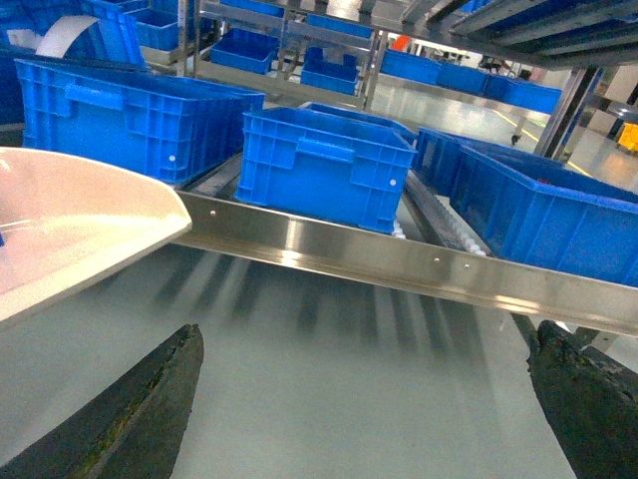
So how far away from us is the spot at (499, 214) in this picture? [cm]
About 81.2 centimetres from the camera.
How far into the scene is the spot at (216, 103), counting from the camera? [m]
The spot at (216, 103) sits about 0.874 metres away.
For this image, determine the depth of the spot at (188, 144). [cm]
76.5 centimetres or so.
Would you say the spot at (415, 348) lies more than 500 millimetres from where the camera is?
Yes
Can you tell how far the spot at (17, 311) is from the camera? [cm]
20.1 centimetres.
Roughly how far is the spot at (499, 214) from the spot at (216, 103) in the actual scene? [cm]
Best guess: 64.7 centimetres.
